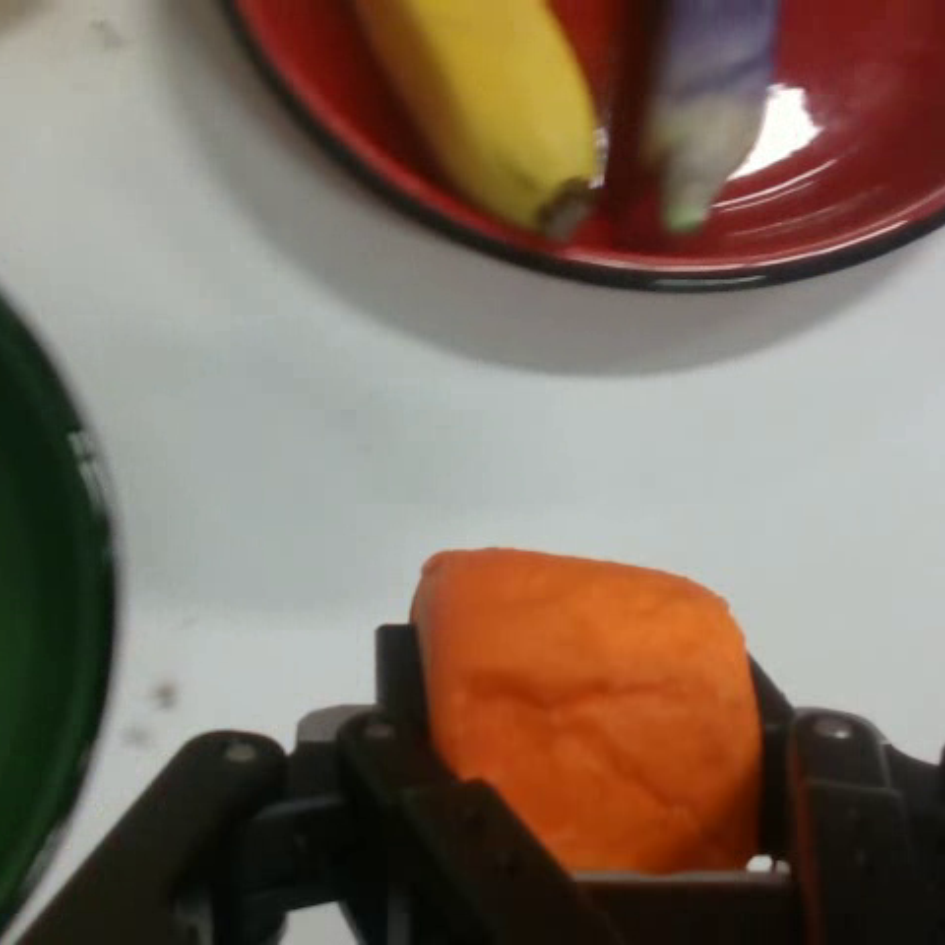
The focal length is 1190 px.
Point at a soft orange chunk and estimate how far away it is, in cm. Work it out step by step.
Location: (589, 713)
Endpoints: (427, 706), (760, 715)
Apparent span = √((760 − 427)² + (715 − 706)²) = 333 px
Actual span ≈ 3.9 cm
Distance from the camera = focal length × actual span ÷ apparent span = 1190 × 3.9 ÷ 333 = 13.9 cm
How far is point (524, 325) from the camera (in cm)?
31.5
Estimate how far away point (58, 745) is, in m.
0.276
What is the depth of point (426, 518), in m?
0.306
